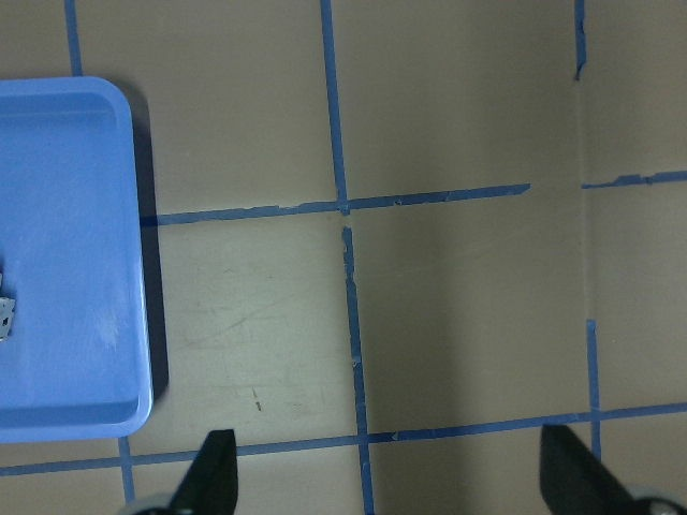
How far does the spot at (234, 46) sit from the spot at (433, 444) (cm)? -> The spot at (433, 444) and the spot at (234, 46) are 44.3 centimeters apart.
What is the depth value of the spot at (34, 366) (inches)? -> The estimated depth of the spot at (34, 366) from the camera is 19.4 inches.
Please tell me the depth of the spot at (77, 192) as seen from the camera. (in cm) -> In this image, the depth of the spot at (77, 192) is roughly 48.0 centimeters.
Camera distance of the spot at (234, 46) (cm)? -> The z-distance from the camera to the spot at (234, 46) is 47.4 centimeters.
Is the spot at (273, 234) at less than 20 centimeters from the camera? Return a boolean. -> false
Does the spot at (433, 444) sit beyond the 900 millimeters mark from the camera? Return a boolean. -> false
